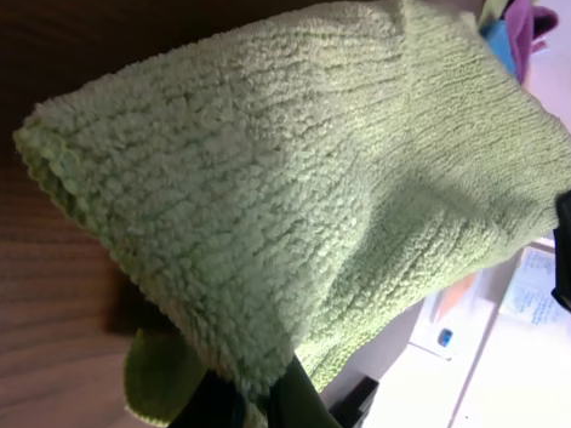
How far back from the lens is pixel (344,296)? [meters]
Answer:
0.130 meters.
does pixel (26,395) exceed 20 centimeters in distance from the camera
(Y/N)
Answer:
N.
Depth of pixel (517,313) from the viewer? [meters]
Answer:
3.744 meters.
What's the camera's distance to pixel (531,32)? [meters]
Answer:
0.571 meters.
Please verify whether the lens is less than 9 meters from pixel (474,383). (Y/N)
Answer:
Y.
